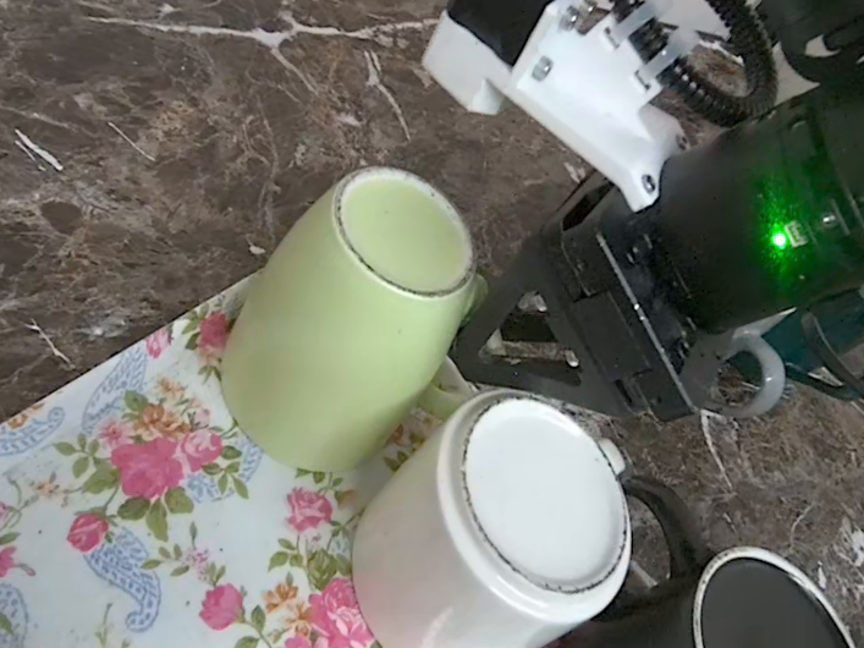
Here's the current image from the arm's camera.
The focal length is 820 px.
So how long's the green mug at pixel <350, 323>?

12.1 cm.

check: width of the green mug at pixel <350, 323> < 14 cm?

Yes.

